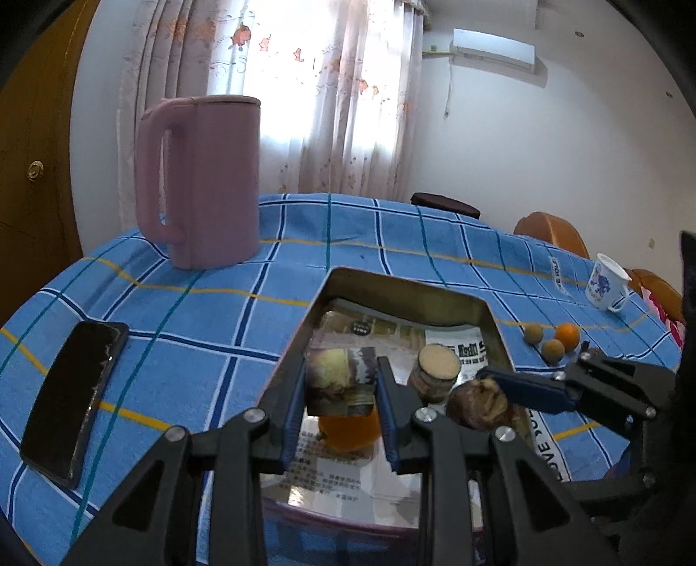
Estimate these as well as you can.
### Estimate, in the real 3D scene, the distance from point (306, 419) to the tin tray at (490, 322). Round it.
Measured point to point, point (306, 419) and the tin tray at (490, 322) are 0.17 m apart.

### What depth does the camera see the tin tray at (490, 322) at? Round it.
The tin tray at (490, 322) appears at a camera distance of 0.20 m.

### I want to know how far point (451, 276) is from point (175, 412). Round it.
As the crow flies, point (451, 276) to point (175, 412) is 0.36 m.

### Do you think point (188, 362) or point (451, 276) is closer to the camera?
Point (188, 362) and point (451, 276) differ in depth, and the closer of them is point (188, 362).

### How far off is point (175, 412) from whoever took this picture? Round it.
The estimated depth of point (175, 412) from the camera is 0.14 m.

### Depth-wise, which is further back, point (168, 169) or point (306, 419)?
Of the two, point (168, 169) and point (306, 419), the farther is point (168, 169).

